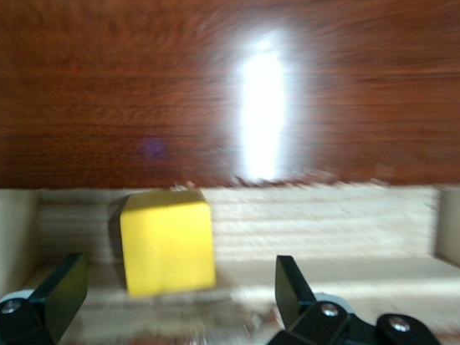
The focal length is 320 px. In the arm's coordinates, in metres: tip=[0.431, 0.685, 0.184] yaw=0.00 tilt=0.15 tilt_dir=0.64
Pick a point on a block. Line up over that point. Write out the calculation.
Block: pixel (167, 241)
Going straight down, the gripper lands at: (181, 248)
Error right in the image ≈ -0.008 m
Error up in the image ≈ 0.004 m
Image right, in the arm's axes = (cos(yaw), sin(yaw)) = (cos(0.00), sin(0.00)) = (1.000, 0.000)
Image up, in the arm's axes = (-sin(yaw), cos(yaw)) = (0.000, 1.000)
Move = error right × image right + error up × image up = -0.008 × (1.000, 0.000) + 0.004 × (0.000, 1.000) = (-0.008, 0.004) m
New position = tip + move = (0.431, 0.685) + (-0.008, 0.004) = (0.423, 0.689) m
Distance to move = √((-0.008)² + 0.004²) = 0.009 m
Lined up before moving (within 0.02 m)? 0.009 < 0.02, so yes
